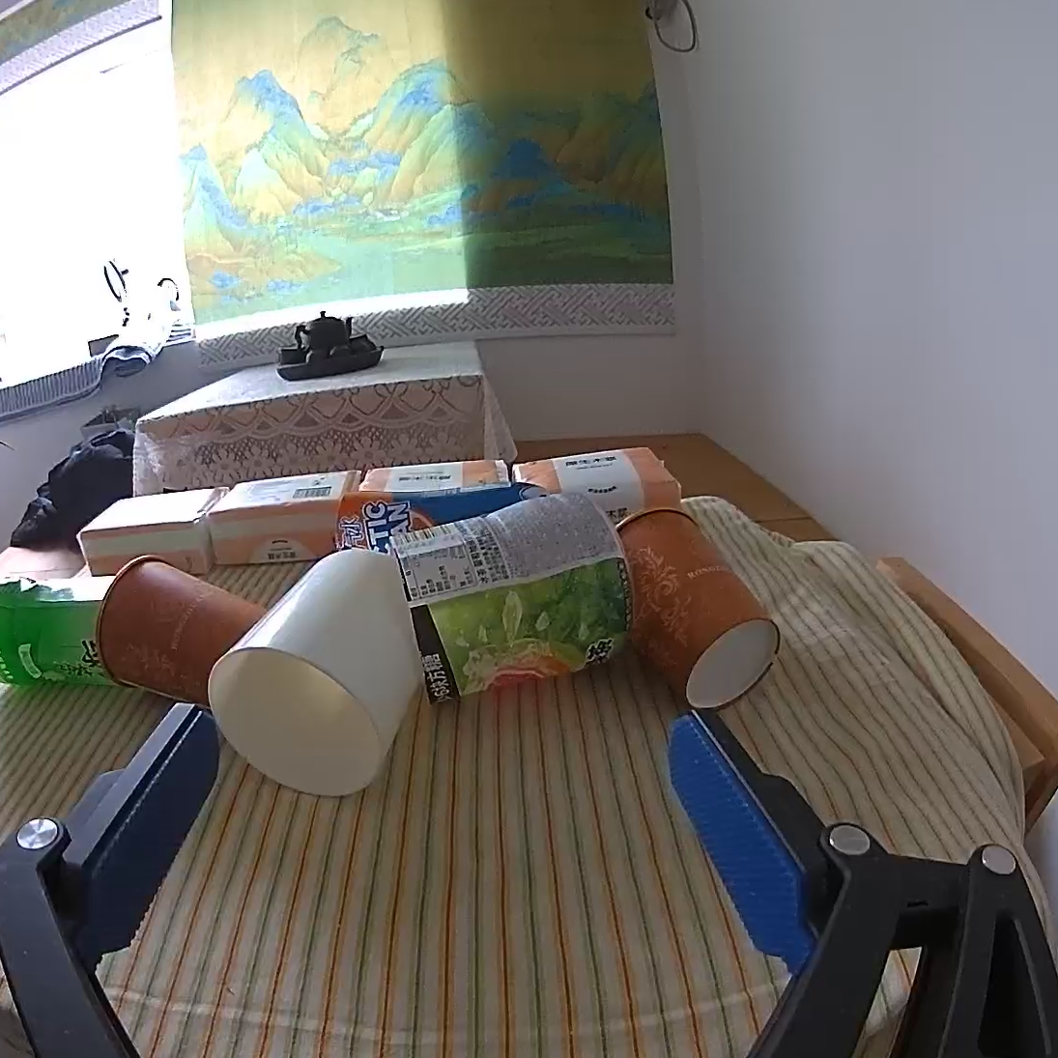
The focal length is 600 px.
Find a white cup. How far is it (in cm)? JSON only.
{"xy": [323, 675], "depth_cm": 19.8}
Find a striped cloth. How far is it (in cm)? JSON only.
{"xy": [514, 851], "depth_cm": 19.5}
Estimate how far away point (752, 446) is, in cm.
141.6
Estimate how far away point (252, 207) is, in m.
1.50
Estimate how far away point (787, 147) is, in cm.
91.7
